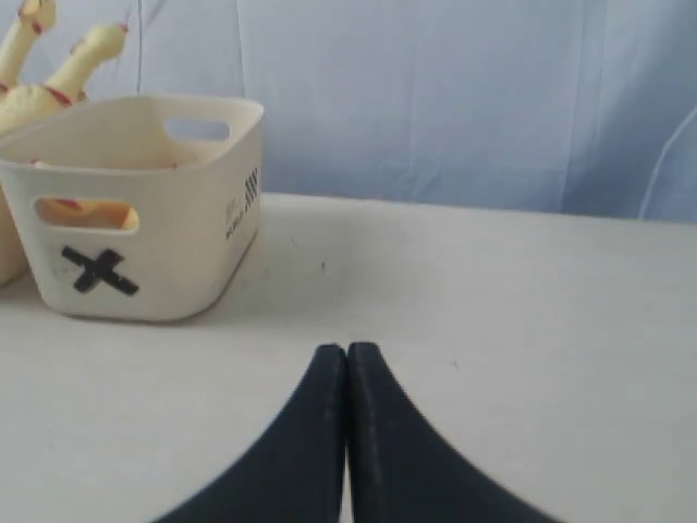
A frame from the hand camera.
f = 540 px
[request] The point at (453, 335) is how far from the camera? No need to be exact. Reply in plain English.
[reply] The point at (453, 335) sits 45 cm from the camera.
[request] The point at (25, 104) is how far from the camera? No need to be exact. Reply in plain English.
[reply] The point at (25, 104) sits 53 cm from the camera.
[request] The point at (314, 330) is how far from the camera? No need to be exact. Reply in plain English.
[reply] The point at (314, 330) sits 45 cm from the camera.
